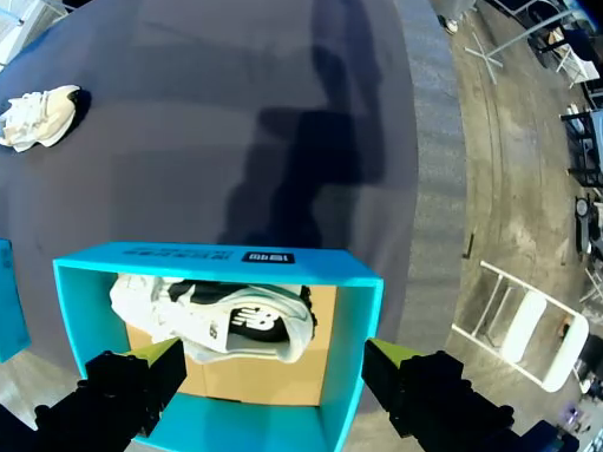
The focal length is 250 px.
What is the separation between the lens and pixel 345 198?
1.138 feet

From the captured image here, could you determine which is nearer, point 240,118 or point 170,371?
point 170,371

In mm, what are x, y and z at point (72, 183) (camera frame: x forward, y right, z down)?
(303, -405, -90)

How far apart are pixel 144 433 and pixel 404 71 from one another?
0.498m

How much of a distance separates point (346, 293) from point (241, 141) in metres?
0.248

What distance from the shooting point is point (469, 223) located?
45.66 inches

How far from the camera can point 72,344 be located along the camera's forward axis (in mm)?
194

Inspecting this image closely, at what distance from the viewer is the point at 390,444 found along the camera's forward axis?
1213 mm

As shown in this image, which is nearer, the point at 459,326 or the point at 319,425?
the point at 319,425

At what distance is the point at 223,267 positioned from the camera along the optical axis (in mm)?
221

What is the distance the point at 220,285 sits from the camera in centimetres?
27.1

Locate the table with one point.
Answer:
(35, 118)

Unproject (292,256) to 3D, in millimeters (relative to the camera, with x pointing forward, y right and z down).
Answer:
(284, -11, 35)

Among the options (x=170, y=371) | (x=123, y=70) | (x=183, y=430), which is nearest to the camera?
(x=170, y=371)

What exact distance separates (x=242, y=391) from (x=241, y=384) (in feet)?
0.056

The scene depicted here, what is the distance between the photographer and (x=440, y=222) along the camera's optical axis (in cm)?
36.5

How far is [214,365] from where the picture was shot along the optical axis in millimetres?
349

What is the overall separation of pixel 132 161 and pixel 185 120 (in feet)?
0.345
